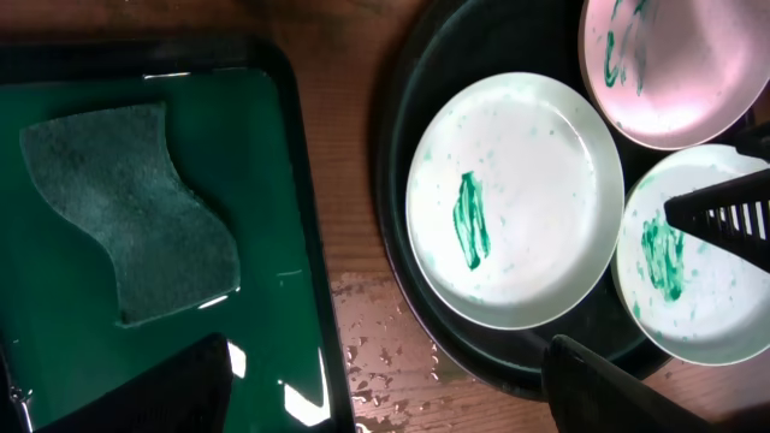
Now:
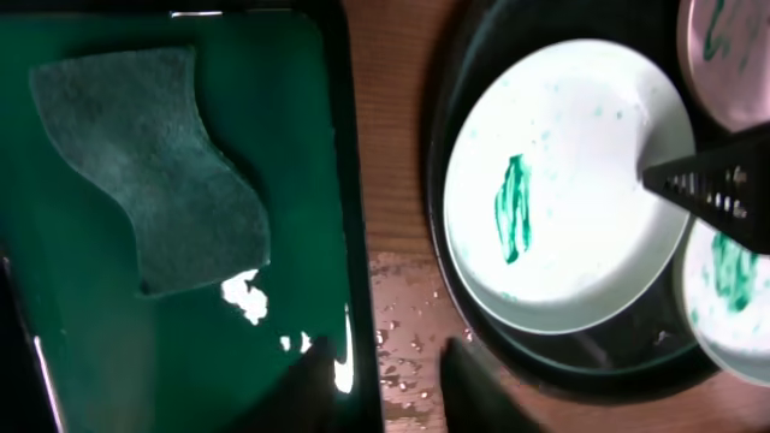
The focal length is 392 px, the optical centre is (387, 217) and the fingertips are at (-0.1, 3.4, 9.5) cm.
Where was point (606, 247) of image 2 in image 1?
[557, 248]
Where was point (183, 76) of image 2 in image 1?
[155, 127]
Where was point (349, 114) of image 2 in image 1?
[302, 151]
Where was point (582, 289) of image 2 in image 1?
[542, 288]
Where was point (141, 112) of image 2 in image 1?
[118, 160]
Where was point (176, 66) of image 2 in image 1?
[149, 119]
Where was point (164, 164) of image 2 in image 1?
[140, 203]
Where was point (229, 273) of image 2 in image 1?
[202, 298]
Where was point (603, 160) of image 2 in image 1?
[543, 171]
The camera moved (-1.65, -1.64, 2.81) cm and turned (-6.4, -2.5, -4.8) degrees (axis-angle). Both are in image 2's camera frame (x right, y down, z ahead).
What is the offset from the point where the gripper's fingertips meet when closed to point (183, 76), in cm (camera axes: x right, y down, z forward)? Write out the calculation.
Match in image 1: (155, 127)
Lens distortion: small, but the parallax is too slight for a reliable depth
Estimated depth ≈ 18.0 cm
Right of the camera ≈ -9.5 cm
Down from the camera ≈ -6.6 cm
Offset = (right, down, depth) − fingertips = (-9.5, -6.6, 18.0) − (-0.1, 3.4, 9.5) = (-9.4, -10.0, 8.5) cm
Is that point where the fingertips would close? no
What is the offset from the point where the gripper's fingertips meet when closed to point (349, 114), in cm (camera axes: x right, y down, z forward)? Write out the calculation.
Match in image 1: (302, 151)
Lens distortion: small
Corrected for the turn = (302, 151) rotated by (6.4, 2.5, 4.8) degrees = (326, 99)
Disparity in x = 326 − 349 = -23 px
Pixels from centre = 326 − 387 = -61 px
Depth = (focal length × move right − pixels from centre × move ahead) / disparity = (392 × (-1.65) − (-61) × 2.81) / (-23) = (-646.8 − (-171.41)) / (-23) = -475.39 / (-23) = 20.7 cm
Right of the camera = (x − centre x) × depth / focal length = (349 − 387) × 20.7 / 392 = -2.0 cm
Down from the camera = (y − centre y) × depth / focal length = (114 − 217) × 20.7 / 392 = -5.4 cm
Offset = (right, down, depth) − fingertips = (-2.0, -5.4, 20.7) − (-0.1, 3.4, 9.5) = (-1.9, -8.8, 11.2) cm
Is that point where the fingertips would close? no
